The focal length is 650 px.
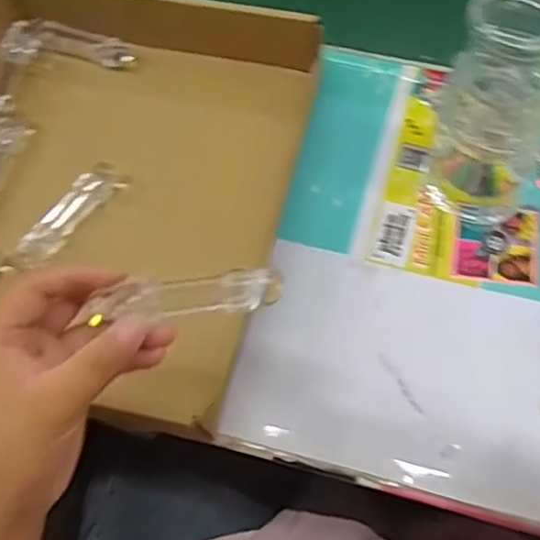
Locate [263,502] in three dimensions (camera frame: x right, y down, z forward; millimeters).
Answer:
(-3, 192, 549)

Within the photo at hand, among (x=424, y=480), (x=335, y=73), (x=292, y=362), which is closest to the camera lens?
(x=424, y=480)

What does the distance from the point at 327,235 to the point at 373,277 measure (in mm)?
46

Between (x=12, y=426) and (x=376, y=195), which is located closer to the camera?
(x=12, y=426)

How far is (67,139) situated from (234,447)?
295 mm

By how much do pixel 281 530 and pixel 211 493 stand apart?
0.069m

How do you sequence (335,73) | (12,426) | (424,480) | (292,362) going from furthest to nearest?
(335,73) > (292,362) > (424,480) > (12,426)

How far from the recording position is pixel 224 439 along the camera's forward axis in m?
0.436

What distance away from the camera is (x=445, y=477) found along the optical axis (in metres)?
0.410

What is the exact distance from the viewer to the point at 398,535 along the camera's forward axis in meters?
0.515

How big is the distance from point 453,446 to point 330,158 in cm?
23.3

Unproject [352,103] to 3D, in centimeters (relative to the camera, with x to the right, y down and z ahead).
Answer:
(6.9, -13.6, 51.9)

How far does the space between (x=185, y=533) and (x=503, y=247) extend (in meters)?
0.332

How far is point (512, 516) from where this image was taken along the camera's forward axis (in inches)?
15.43

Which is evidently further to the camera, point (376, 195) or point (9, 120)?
point (9, 120)

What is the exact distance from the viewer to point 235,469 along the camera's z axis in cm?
55.8

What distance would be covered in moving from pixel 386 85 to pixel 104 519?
0.417m

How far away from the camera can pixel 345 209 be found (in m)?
0.484

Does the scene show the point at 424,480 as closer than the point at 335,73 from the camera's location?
Yes

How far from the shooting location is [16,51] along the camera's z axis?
21.79 inches

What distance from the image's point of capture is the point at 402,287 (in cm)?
45.6

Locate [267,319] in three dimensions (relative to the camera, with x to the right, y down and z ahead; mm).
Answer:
(0, 34, 459)

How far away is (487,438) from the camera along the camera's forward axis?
415mm
